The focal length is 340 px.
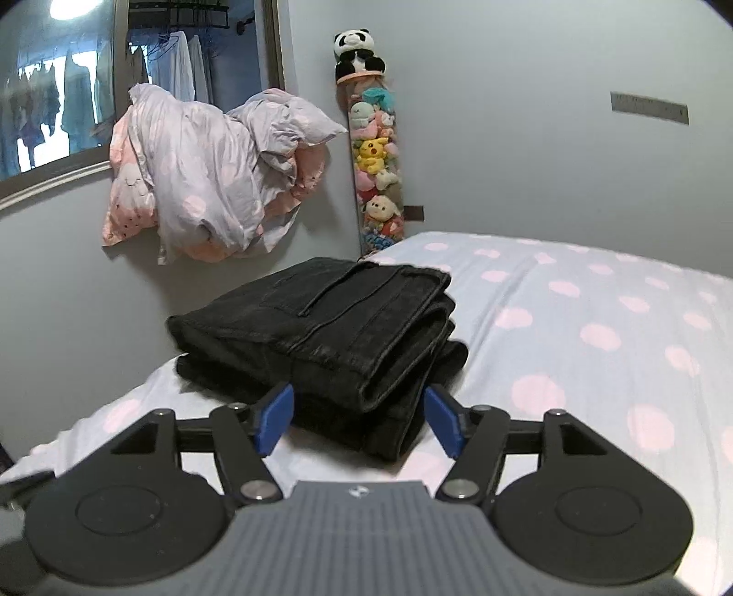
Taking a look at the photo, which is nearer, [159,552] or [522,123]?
[159,552]

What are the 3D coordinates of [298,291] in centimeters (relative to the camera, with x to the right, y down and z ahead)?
(-7.9, -2.1, 40.2)

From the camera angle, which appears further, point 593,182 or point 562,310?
point 593,182

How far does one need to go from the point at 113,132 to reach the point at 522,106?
1.691 metres

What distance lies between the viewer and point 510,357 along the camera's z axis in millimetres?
404

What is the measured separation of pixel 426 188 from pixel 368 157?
0.367 metres

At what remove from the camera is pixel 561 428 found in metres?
0.076

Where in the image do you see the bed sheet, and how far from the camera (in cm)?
(596, 330), 42.2 cm

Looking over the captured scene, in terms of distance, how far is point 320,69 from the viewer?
1.454 meters

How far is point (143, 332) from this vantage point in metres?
1.047

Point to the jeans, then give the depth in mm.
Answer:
(321, 330), 318 mm

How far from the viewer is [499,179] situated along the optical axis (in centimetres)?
150.5

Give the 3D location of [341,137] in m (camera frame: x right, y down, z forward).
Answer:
(-0.125, -0.907, 1.650)

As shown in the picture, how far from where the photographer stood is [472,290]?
0.594 metres

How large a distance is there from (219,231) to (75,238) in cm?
55.1

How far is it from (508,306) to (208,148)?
969 millimetres

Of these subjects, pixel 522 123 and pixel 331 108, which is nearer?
pixel 522 123

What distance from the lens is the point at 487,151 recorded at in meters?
1.480

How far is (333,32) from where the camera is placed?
145.0cm
